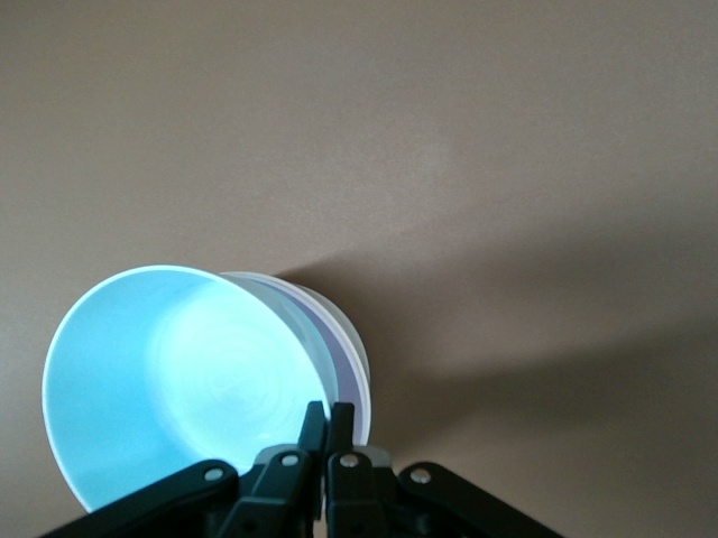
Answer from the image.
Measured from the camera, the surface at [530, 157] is 20.4 cm away.
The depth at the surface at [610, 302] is 19.8 cm.
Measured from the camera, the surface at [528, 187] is 20.5 cm away.
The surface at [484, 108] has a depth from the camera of 20.8 cm.
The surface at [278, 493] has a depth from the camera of 10.0 cm.
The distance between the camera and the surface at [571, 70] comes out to 19.6 cm.
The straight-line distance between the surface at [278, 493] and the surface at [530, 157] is 17.8 cm.
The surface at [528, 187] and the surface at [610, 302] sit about 6.5 cm from each other.
